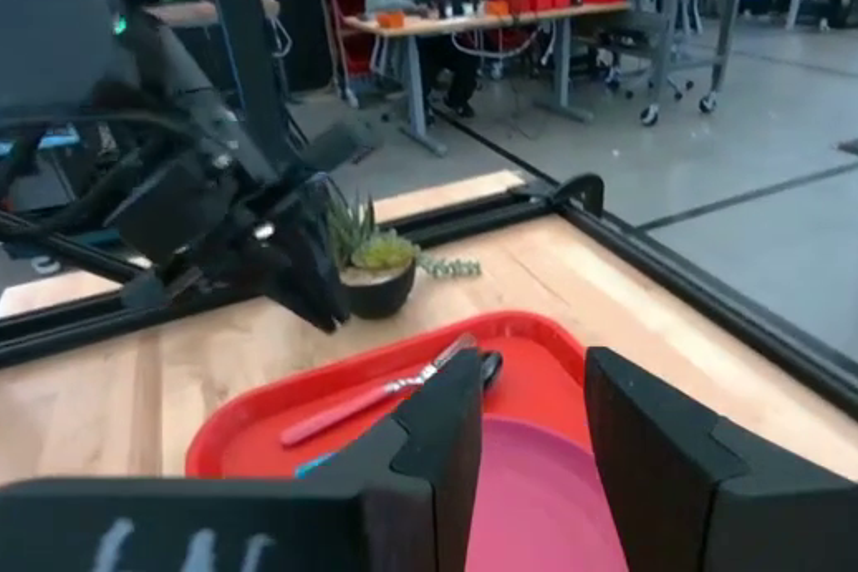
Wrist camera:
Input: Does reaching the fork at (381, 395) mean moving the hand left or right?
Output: left
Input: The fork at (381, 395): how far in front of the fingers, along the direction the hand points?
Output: 319 millimetres
